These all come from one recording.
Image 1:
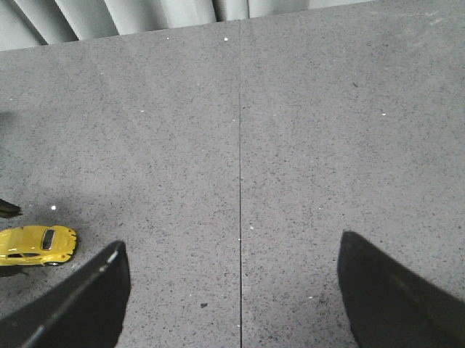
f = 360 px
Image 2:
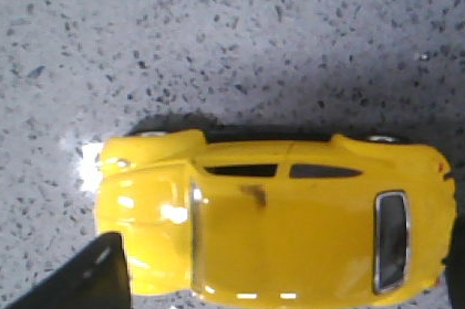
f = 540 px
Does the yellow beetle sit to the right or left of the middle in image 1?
Left.
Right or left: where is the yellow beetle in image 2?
Right.
